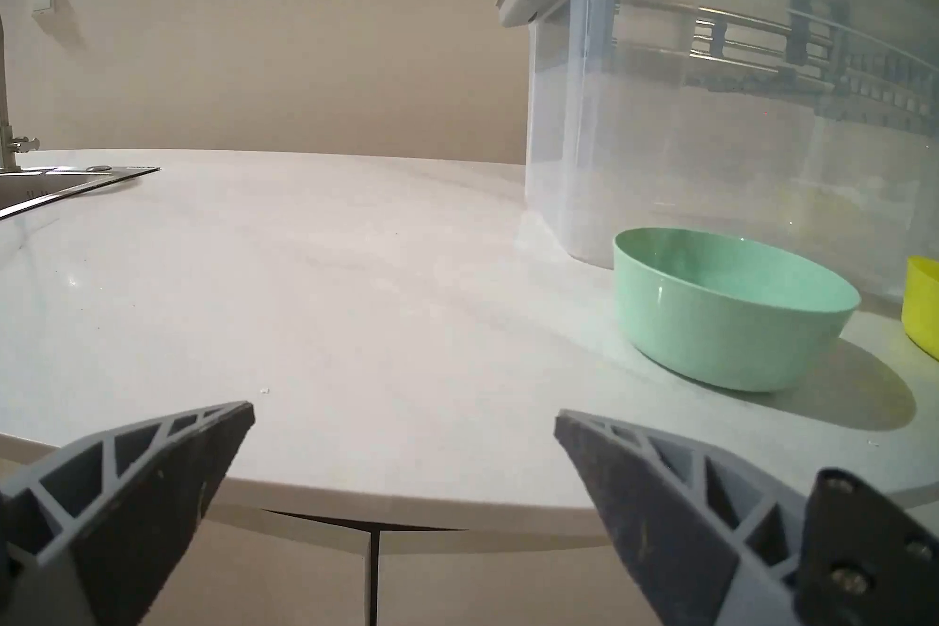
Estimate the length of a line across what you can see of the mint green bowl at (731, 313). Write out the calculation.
Physical size ≈ 9.6 cm
Opposite edges: (615, 283), (835, 338)
Size in pixels = √((835 - 615)² + (338 - 283)²) = 227 px
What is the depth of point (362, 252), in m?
0.342
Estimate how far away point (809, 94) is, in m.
0.265
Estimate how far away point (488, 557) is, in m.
0.129
